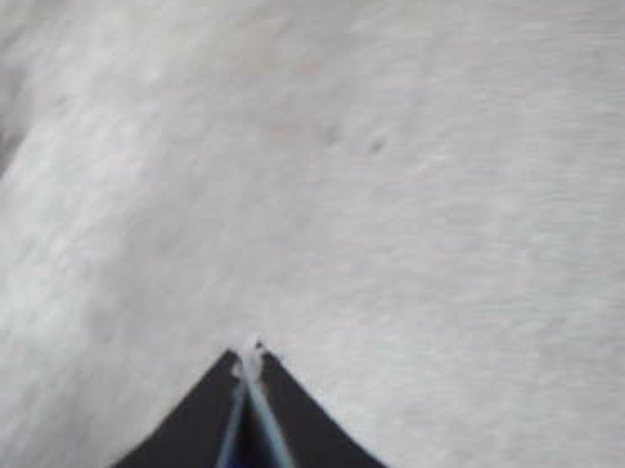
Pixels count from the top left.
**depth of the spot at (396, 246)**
roughly 34.7 cm

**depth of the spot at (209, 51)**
roughly 43.0 cm

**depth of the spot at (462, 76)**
roughly 36.2 cm

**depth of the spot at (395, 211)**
roughly 35.3 cm

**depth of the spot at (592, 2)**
roughly 34.8 cm

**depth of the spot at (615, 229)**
roughly 31.3 cm

